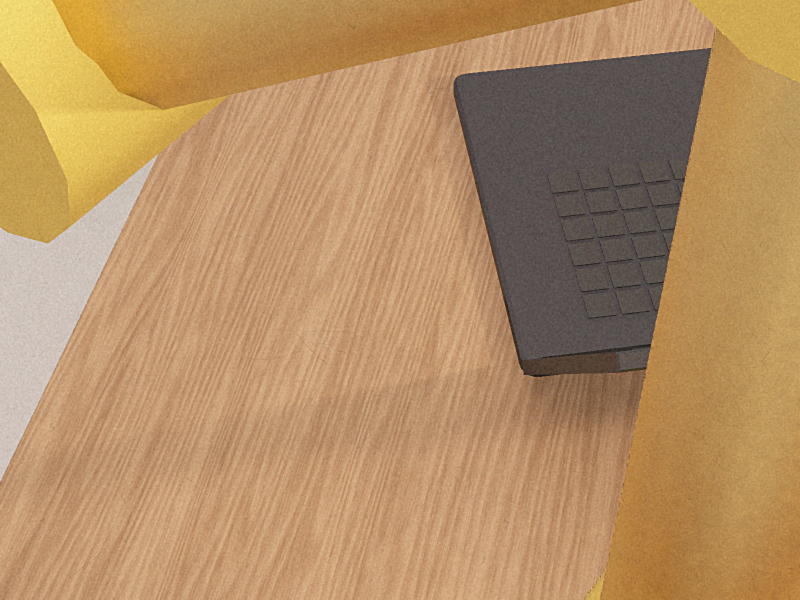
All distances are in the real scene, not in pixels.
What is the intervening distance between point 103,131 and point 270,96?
52.1 cm

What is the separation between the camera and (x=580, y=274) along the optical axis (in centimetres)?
75.9

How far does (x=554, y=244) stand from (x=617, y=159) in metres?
0.081

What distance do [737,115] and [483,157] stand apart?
575mm

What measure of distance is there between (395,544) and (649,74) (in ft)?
1.213

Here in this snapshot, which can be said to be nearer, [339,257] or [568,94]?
[339,257]

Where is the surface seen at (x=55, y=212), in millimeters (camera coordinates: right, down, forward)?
(-96, -24, 370)

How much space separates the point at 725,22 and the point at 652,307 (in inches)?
21.76

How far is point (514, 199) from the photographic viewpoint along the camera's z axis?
79.6 cm

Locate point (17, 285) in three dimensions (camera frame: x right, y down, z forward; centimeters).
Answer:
(-45.4, -1.7, 157.5)

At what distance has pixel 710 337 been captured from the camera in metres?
0.287

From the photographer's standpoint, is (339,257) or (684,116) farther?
(684,116)

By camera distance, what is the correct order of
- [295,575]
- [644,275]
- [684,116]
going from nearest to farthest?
[295,575]
[644,275]
[684,116]

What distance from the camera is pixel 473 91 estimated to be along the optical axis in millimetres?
853

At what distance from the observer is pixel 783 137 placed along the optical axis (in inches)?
9.26

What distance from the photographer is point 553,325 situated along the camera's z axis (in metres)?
0.738

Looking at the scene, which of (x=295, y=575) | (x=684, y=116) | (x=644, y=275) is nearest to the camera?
(x=295, y=575)

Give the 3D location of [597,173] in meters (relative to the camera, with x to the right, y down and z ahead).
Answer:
(0.120, -0.077, 0.807)

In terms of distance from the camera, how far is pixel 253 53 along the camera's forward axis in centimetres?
30.8

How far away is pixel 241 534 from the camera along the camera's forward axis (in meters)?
0.674

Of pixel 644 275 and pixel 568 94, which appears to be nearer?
pixel 644 275

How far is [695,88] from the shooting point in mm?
854

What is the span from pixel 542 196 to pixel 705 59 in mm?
166
